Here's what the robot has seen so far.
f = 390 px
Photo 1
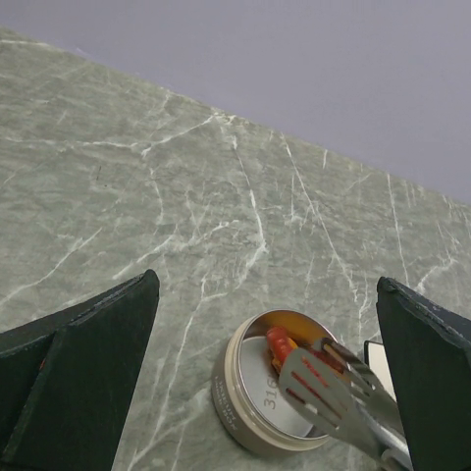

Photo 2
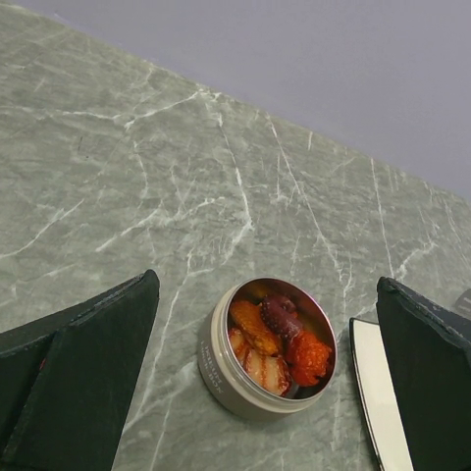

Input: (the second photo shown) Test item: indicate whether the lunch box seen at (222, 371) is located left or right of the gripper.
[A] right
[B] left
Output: B
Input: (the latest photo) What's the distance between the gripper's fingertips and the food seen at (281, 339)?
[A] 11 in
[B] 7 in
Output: B
